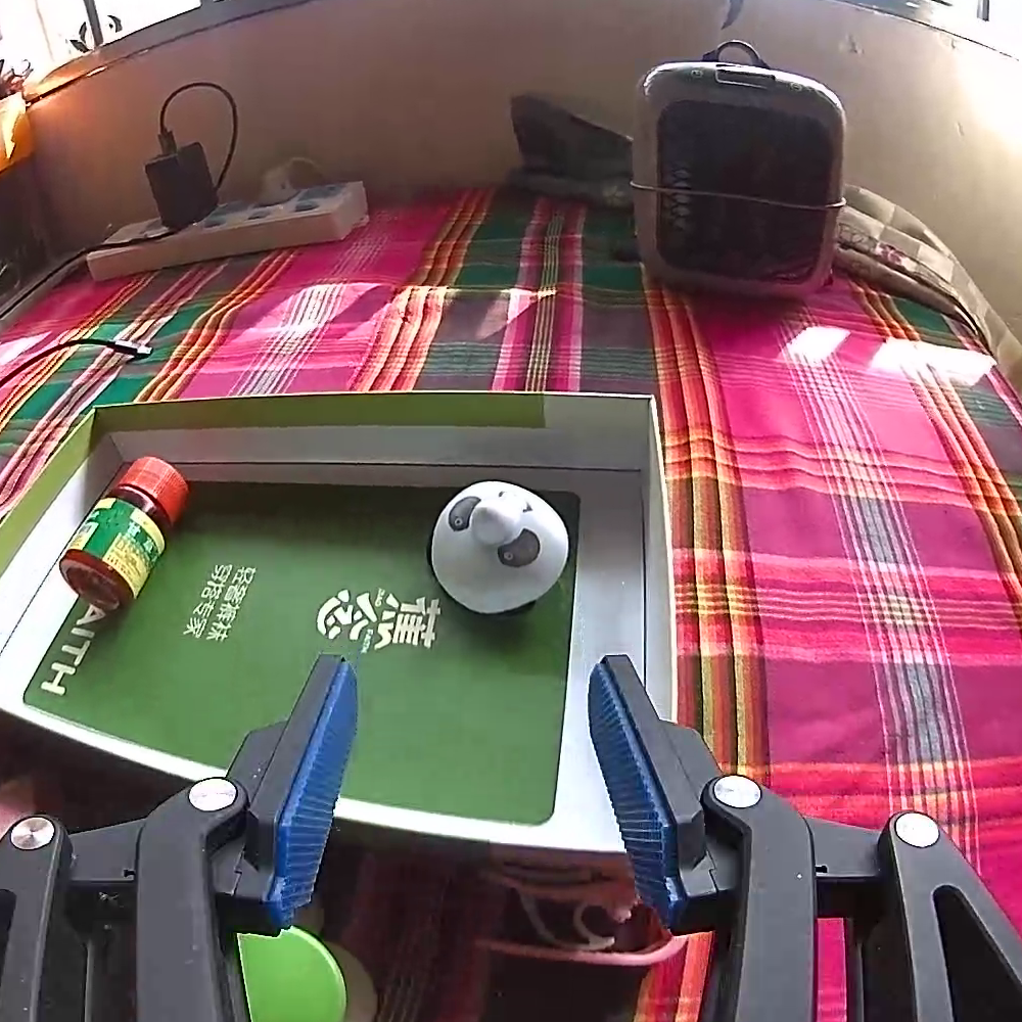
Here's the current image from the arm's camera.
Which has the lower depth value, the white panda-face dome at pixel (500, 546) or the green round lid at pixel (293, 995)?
green round lid
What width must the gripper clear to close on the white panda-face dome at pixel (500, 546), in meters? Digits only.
0.04
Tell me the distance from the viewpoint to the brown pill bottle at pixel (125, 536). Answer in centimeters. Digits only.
20
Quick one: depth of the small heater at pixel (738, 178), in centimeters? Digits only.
27
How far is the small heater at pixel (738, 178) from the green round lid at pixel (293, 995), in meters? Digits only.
0.37
